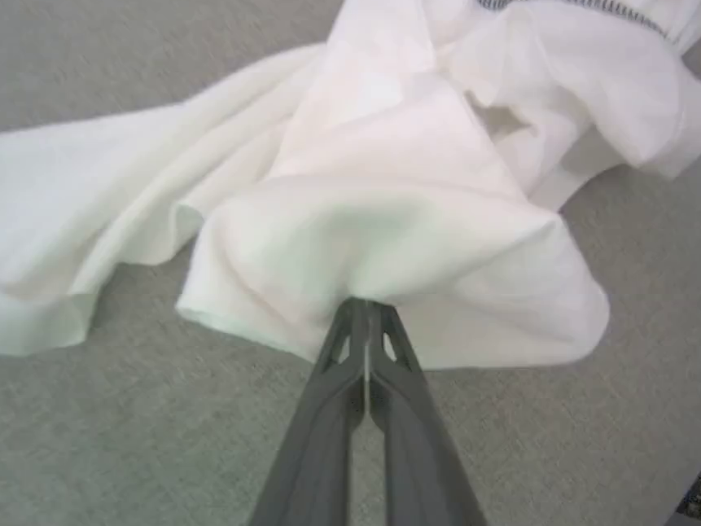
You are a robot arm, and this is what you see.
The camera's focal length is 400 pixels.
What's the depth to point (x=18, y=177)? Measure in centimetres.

14.8cm

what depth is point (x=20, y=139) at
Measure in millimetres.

153mm

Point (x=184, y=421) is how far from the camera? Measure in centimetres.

13.8cm

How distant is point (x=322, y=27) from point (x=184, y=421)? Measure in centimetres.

19.3cm

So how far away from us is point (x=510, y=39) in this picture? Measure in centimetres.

15.5cm

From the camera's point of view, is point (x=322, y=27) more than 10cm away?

Yes

